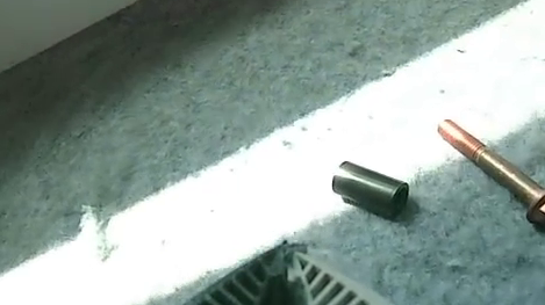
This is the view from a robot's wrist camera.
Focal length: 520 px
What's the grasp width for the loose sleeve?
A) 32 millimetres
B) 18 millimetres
B) 18 millimetres

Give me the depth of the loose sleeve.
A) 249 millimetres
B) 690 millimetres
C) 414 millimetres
A) 249 millimetres

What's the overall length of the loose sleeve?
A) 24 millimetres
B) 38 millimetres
B) 38 millimetres

